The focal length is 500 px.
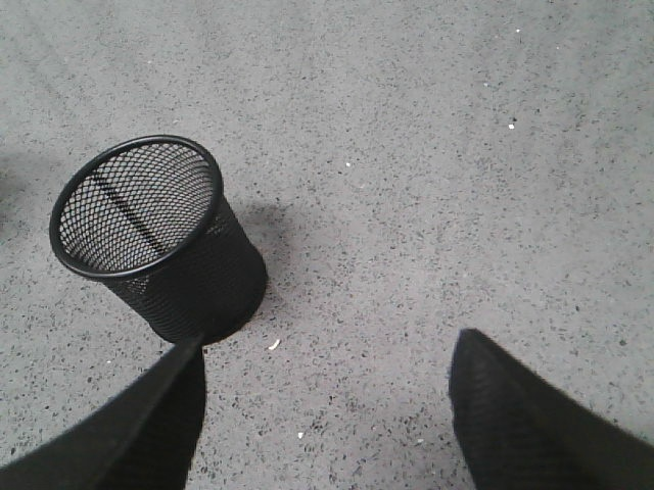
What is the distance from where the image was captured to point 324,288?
31.7 cm

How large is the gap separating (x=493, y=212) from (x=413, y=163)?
0.224ft

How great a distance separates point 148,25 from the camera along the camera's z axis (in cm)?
51.9

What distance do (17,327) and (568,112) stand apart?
0.410 meters

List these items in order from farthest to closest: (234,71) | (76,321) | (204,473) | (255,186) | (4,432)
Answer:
1. (234,71)
2. (255,186)
3. (76,321)
4. (4,432)
5. (204,473)

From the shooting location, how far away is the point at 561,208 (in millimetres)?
321

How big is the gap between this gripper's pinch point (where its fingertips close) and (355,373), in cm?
17.3

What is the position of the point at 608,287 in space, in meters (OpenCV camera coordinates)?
(0.158, 0.030, 0.288)

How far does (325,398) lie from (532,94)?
10.65 inches

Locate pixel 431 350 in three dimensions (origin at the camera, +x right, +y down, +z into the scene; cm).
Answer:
(5.7, 6.6, 28.4)

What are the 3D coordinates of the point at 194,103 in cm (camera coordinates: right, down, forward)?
(-11.9, -11.4, 43.8)

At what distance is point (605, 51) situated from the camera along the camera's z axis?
15.45 inches

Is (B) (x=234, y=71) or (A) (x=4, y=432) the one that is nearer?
(A) (x=4, y=432)

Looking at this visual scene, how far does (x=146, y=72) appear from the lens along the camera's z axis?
473 mm

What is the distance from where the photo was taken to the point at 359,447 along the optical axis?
262mm

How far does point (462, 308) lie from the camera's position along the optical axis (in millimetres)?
295

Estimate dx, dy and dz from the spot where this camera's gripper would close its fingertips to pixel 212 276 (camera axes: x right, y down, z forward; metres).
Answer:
(-0.063, -0.010, 0.144)

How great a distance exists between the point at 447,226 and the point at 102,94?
34.1 cm

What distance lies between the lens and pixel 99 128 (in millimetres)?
439

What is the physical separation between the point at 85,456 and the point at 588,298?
282 mm

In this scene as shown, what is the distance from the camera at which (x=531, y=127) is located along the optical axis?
14.28 inches

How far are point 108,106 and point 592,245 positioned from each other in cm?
40.6

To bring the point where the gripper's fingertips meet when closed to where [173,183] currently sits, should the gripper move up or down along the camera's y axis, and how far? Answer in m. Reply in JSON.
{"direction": "up", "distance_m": 0.062}

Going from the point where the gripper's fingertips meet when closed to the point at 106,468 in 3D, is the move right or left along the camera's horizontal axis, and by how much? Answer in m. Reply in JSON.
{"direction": "left", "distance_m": 0.030}

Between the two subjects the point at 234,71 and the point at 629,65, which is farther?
the point at 234,71

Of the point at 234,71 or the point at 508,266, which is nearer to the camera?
the point at 508,266

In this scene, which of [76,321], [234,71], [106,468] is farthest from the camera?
[234,71]
